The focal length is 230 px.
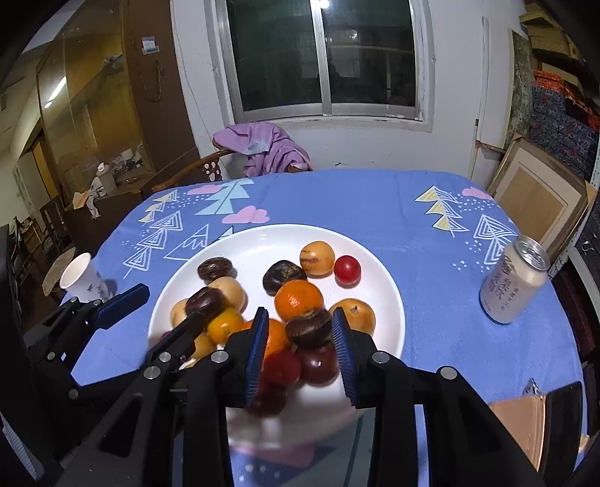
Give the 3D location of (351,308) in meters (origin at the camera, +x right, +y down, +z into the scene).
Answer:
(0.043, 0.045, 0.192)

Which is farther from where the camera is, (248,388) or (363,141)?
(363,141)

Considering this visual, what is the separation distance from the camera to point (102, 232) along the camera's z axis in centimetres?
103.4

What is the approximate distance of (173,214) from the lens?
0.439 metres

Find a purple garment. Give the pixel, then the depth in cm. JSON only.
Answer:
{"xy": [263, 149], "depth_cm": 90.9}

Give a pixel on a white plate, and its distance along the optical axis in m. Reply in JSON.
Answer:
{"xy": [263, 244], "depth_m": 0.298}

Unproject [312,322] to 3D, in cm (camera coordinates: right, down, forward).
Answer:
(0.8, 4.9, 16.4)

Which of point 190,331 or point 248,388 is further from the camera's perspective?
point 190,331

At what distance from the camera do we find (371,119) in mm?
1048

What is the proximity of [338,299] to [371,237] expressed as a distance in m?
0.122

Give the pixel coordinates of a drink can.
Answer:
(513,286)

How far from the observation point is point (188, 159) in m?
1.155

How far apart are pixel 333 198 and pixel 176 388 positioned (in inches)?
14.87

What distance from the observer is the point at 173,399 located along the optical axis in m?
0.062

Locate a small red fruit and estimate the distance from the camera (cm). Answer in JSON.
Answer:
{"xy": [347, 271], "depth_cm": 24.1}

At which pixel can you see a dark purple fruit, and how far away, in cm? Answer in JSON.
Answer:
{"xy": [205, 302], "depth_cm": 19.0}

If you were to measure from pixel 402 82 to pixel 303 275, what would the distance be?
4.329 feet

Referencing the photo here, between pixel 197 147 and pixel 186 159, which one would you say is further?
pixel 197 147

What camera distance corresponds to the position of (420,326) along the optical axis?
21.2cm

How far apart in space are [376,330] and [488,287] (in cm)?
14.7

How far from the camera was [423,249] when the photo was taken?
0.290 meters

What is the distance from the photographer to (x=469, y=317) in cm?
20.6
